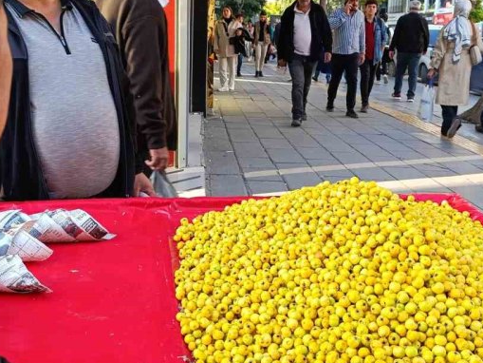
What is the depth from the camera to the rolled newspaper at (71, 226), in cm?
255.1
